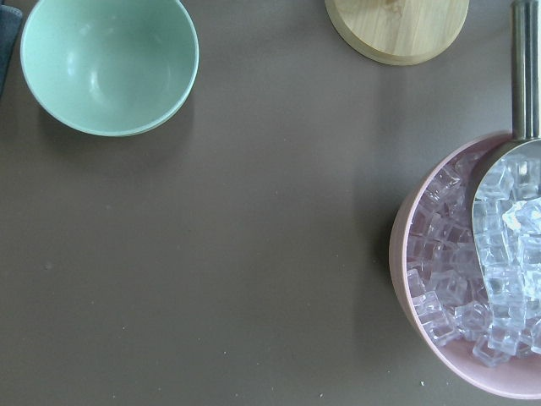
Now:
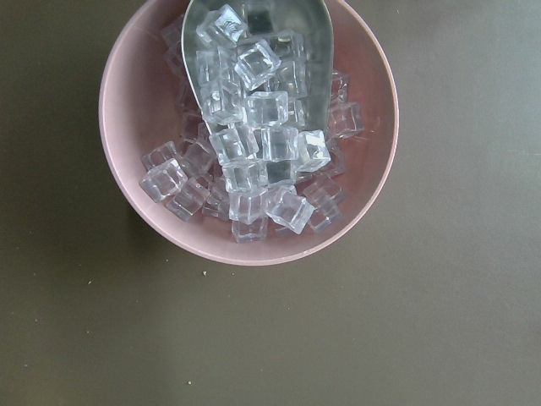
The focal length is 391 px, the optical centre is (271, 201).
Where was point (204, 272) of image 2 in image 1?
[421, 382]
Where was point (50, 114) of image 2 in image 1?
[287, 237]
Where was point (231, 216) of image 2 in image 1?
[490, 345]
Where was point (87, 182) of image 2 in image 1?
[319, 298]
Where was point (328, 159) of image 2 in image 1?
out of view
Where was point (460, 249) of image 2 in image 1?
out of view
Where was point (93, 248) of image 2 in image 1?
[324, 361]
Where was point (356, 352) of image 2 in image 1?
out of view
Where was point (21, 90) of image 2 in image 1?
[263, 216]
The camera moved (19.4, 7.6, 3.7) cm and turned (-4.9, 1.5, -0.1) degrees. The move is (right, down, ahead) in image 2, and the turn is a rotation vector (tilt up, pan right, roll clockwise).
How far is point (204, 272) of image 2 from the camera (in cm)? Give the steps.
In image 1: (421, 382)
Lens distortion: small
Corrected for the turn = (421, 382) rotated by (4.9, -1.5, 0.1) degrees = (404, 342)
Parallax in x = 404 - 204 = 200 px
Pixels from centre = 404 - 271 = 133 px
Depth = (focal length * move right - pixels from centre * move ahead) / parallax = (391 * 19.4 - 133 * 3.7) / 200 = (7585.4 - 492.1) / 200 = 7093.3 / 200 = 35.5 cm
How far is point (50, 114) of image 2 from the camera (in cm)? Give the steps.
In image 1: (287, 237)
Lens distortion: small
Corrected for the turn = (287, 237) rotated by (4.9, -1.5, 0.1) degrees = (277, 203)
Parallax in x = 277 - 50 = 227 px
Pixels from centre = 277 - 271 = 6 px
Depth = (focal length * move right - pixels from centre * move ahead) / parallax = (391 * 19.4 - 6 * 3.7) / 227 = (7585.4 - 22.2) / 227 = 7563.2 / 227 = 33.3 cm
